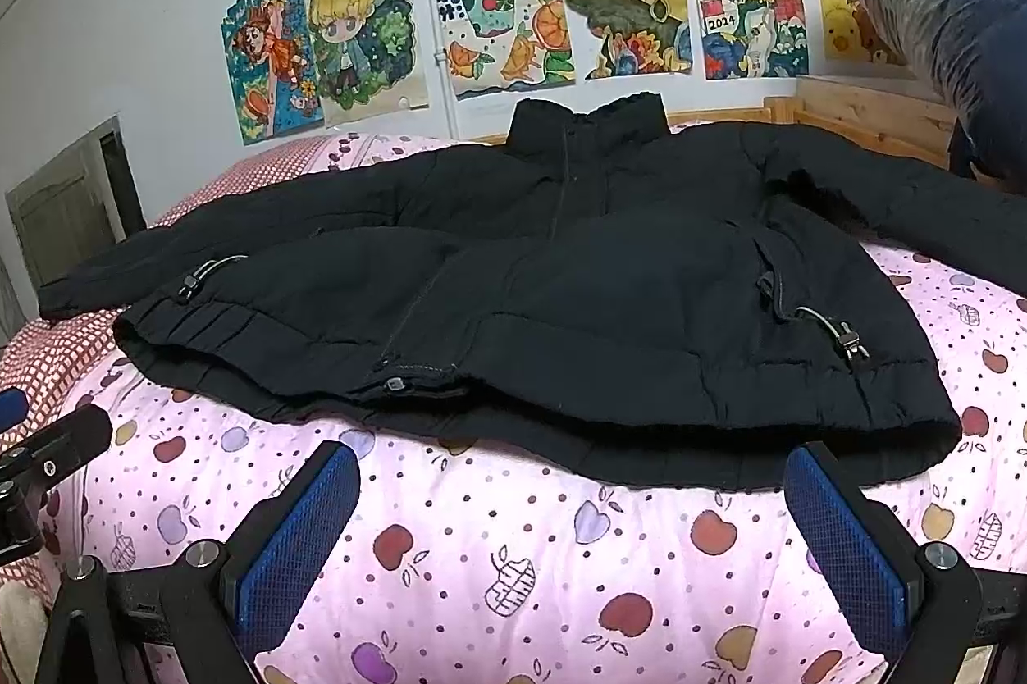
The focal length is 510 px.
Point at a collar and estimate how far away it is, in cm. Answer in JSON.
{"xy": [543, 129], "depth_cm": 71.7}
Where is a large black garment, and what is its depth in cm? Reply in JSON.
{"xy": [625, 299], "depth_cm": 22.9}
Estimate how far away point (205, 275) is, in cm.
27.2
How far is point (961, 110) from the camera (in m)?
0.38
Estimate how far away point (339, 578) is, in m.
0.17
